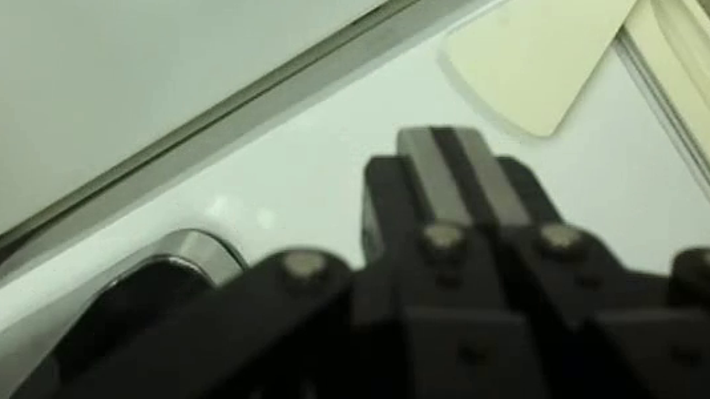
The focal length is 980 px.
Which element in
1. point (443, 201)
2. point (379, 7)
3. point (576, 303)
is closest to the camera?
point (576, 303)

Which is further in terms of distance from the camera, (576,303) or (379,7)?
(379,7)

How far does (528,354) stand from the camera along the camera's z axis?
103 millimetres

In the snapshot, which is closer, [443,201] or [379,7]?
[443,201]

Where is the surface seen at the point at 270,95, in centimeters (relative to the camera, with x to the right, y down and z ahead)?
(-5.9, -7.3, 67.3)

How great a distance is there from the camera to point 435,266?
127 mm

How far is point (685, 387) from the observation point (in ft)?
0.327

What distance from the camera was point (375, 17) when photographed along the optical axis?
688 mm

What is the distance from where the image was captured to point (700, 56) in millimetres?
519

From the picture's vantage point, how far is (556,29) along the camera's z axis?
0.509 meters

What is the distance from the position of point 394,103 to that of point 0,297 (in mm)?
314

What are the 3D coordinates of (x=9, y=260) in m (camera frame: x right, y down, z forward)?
(-0.273, 0.048, 0.760)

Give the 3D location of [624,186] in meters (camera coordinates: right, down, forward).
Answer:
(0.142, -0.008, 0.537)

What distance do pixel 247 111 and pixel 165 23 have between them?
0.098 meters

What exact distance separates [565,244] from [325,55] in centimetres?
58.6

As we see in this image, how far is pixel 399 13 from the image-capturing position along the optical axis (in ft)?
2.241

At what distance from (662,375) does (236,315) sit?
0.148 ft

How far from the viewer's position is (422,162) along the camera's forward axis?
15.8 centimetres

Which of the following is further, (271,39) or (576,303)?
(271,39)

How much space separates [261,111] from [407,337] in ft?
1.787

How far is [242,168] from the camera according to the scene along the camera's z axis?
586 mm

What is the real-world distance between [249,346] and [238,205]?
491 millimetres

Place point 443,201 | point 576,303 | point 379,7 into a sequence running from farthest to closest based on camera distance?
1. point 379,7
2. point 443,201
3. point 576,303
